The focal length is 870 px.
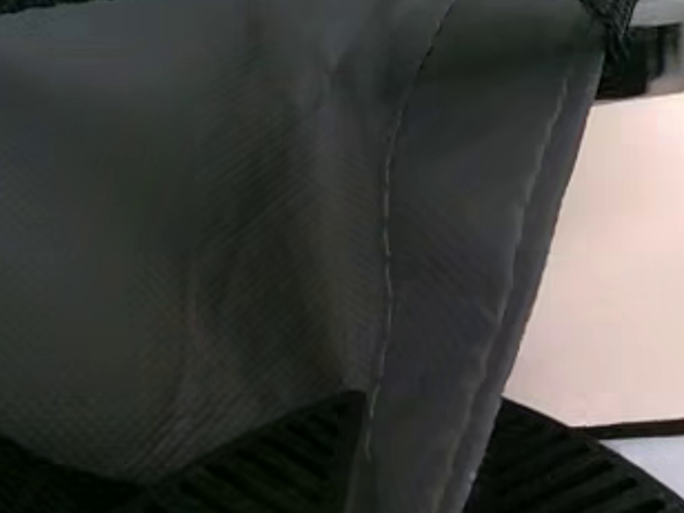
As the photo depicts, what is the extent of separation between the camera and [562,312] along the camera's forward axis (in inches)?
14.25

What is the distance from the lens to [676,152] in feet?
1.332

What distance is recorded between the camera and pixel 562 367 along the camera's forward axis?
354 millimetres

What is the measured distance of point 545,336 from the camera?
356 millimetres

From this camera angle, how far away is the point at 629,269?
1.240 ft
